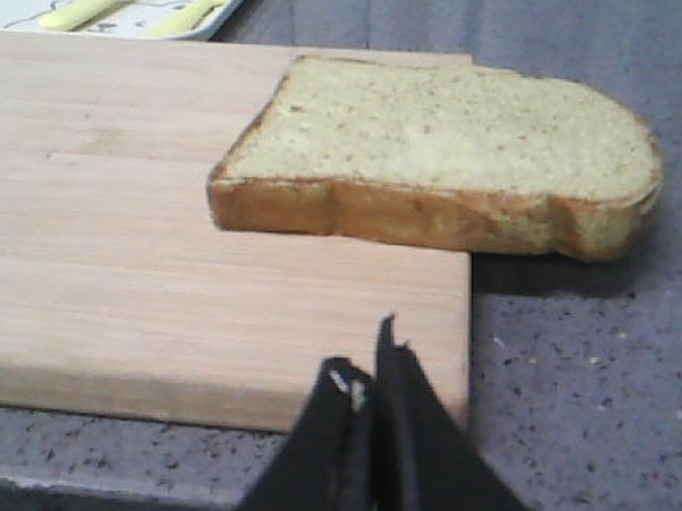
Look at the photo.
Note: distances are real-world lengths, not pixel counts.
Work out how far point column 209, row 340 is from point column 325, row 431.
12.2 centimetres.
What's the camera depth reading for point column 59, row 214?
26.1 centimetres.
What is the distance between the camera and point column 587, row 95?
30.1 centimetres.
am i right that point column 462, row 397 is further from camera than point column 494, row 152
No.
Work out whether point column 513, row 170 or point column 209, row 340 is the more distant one.
Point column 513, row 170.
Depth estimate for point column 325, row 431, please.
9.1 centimetres.
Estimate how far point column 494, row 152 lies from point column 513, row 170 in the physical scene.
1.4 centimetres.
